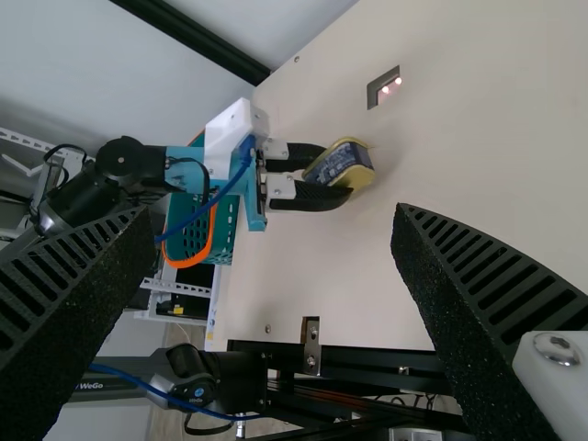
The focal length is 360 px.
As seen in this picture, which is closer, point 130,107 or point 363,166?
point 363,166

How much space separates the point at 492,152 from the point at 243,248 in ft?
1.648

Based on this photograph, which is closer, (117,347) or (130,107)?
(130,107)

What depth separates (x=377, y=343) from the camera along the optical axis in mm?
447

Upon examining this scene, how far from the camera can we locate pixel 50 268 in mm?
82

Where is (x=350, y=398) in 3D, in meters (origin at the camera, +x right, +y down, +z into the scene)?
(0.074, 0.236, 0.474)

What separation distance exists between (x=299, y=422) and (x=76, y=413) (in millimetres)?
2409

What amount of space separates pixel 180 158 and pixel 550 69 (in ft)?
1.337

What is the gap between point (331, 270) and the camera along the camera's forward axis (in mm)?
540

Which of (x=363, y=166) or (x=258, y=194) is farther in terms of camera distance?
(x=363, y=166)

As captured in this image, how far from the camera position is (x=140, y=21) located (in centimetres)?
80.7

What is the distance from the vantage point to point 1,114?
3.856 ft

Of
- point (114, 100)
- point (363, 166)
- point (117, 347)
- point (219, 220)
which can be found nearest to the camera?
point (363, 166)

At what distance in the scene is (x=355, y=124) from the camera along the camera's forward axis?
58.2 centimetres

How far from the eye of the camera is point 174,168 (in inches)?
16.10

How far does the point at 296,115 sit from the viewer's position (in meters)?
0.724

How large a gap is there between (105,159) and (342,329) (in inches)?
14.36

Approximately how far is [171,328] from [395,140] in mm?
2506

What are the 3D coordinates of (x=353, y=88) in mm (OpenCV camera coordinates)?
(99, -221, 607)

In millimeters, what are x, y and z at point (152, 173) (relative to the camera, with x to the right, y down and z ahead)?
(-159, -53, 404)

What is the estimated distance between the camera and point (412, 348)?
1.343ft

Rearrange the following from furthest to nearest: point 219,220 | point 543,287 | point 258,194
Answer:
point 219,220 → point 258,194 → point 543,287

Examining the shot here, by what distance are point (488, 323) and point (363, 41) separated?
2.110 ft
